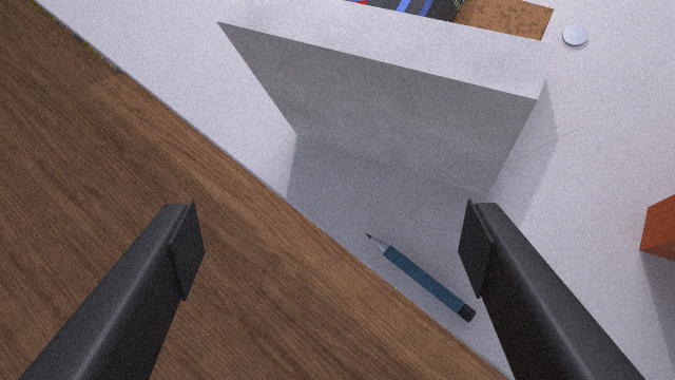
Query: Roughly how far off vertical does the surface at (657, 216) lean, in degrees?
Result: 0 degrees
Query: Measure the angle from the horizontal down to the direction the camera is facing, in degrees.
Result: 70 degrees
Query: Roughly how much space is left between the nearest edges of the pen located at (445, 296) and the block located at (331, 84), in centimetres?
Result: 6.0 centimeters
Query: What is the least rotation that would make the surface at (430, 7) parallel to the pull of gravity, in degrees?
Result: 27 degrees
